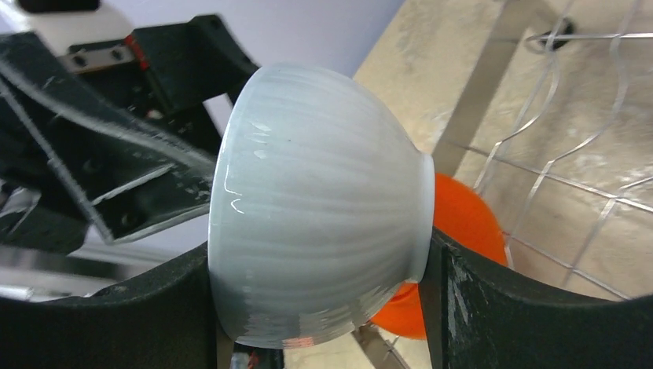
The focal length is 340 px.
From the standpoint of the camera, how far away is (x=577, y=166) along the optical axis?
0.224m

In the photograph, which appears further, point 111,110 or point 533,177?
point 533,177

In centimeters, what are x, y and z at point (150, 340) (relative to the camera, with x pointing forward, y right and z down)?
(6.6, -3.4, 3.0)

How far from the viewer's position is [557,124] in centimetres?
24.3

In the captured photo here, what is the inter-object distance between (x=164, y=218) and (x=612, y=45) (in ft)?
0.977

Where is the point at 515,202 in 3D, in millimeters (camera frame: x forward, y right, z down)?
(254, 143, 13)

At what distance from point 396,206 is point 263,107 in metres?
0.050

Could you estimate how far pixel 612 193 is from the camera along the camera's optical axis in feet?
0.664

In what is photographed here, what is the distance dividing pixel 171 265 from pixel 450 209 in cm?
16.1

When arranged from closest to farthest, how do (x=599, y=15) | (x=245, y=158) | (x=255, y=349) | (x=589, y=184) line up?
(x=245, y=158) < (x=589, y=184) < (x=599, y=15) < (x=255, y=349)

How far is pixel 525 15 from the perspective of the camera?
229 mm

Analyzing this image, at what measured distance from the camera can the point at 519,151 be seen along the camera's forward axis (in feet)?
0.860

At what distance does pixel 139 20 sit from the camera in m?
0.465

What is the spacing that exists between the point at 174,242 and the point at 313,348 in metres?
0.484

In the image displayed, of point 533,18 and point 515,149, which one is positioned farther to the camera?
point 515,149

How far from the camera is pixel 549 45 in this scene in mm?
265

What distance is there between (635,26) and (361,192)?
9.84 inches

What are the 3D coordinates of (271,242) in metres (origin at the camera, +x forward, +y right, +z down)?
(0.093, -0.015, 0.016)

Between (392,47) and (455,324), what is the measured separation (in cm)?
42.8

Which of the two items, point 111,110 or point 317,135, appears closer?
point 317,135

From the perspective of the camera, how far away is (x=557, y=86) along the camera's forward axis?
0.251 m

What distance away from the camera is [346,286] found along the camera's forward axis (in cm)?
10.2

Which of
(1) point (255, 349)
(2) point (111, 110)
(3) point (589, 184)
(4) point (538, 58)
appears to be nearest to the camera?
(2) point (111, 110)
